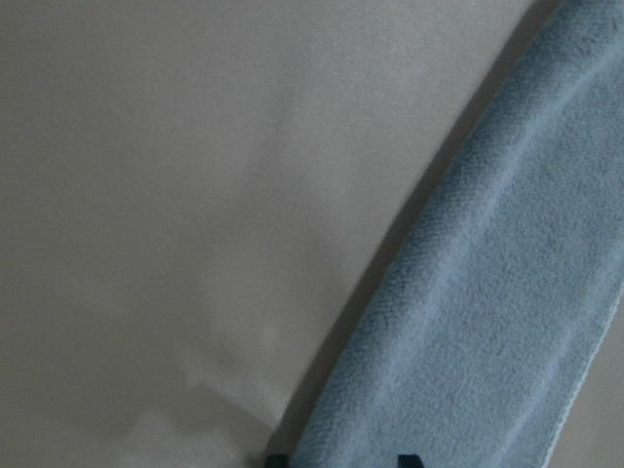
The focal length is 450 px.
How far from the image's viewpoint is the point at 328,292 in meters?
0.163

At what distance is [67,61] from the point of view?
121 millimetres

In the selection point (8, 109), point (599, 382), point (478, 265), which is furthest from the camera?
point (599, 382)

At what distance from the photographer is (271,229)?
5.95 inches

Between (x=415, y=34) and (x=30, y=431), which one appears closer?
(x=30, y=431)

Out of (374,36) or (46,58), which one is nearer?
(46,58)

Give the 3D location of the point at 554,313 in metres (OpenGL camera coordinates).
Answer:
(0.110, -0.035, -0.205)

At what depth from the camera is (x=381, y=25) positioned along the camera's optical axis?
6.15 inches

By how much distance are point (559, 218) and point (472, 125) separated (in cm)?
6.2

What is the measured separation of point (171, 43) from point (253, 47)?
2.5cm

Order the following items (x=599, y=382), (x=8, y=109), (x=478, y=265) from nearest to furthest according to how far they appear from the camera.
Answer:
1. (x=8, y=109)
2. (x=478, y=265)
3. (x=599, y=382)

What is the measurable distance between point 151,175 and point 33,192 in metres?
0.031

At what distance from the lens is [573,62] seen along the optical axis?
0.181 metres

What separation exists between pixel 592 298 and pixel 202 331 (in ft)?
0.599

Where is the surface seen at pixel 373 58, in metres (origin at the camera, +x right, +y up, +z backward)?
(0.021, 0.061, -0.157)

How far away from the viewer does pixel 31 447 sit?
0.131 m

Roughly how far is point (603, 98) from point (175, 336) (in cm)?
20.1

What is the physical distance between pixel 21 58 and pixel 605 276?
0.248 meters

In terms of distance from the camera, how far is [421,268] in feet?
0.550

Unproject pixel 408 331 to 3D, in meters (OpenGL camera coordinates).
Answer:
(0.036, -0.036, -0.169)

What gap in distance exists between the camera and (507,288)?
191 mm

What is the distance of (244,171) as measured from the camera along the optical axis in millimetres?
145
